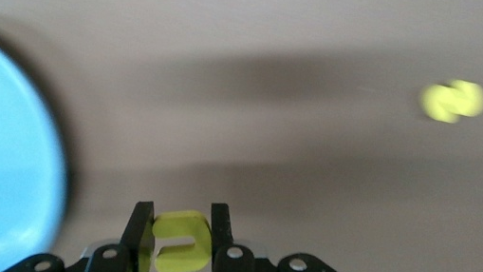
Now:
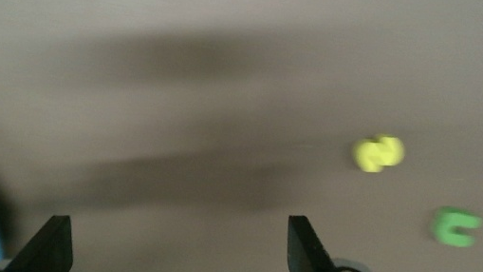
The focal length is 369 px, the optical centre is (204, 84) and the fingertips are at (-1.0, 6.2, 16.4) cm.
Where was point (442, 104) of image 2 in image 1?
out of view
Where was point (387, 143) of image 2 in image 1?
[464, 89]
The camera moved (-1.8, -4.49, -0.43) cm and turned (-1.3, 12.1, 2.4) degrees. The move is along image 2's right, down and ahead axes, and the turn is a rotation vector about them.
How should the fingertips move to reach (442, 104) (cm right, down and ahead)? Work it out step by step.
Match in image 1: out of view, so can't triangulate
Estimated depth ≈ 23.2 cm
Right of the camera ≈ 15.2 cm
Down from the camera ≈ 1.3 cm
From the fingertips = (right, down, depth) - fingertips = (15.2, 1.3, 23.2) - (-1.0, 6.2, 16.4) = (16.2, -4.9, 6.8) cm
Would the fingertips close on that exact spot? no
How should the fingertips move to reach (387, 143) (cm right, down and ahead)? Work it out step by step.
Match in image 1: (464, 89)
Lens distortion: small
Corrected for the turn = (464, 89) rotated by (1.3, -12.1, -2.4) degrees = (361, 72)
Shift in y = 72 - 143 = -71 px
Pixels from centre = 72 - 84 = -12 px
Depth = (focal length · move down - pixels from centre · move ahead) / shift = (369 · (-4.49) - (-12) · (-0.43)) / (-71) = (-1656.81 - 5.16) / (-71) = -1661.97 / (-71) = 23.4 cm
Right of the camera ≈ 11.7 cm
Down from the camera ≈ 3.8 cm
From the fingertips = (right, down, depth) - fingertips = (11.7, 3.8, 23.4) - (-1.0, 6.2, 16.4) = (12.7, -2.4, 7.0) cm
Would the fingertips close on that exact spot? no
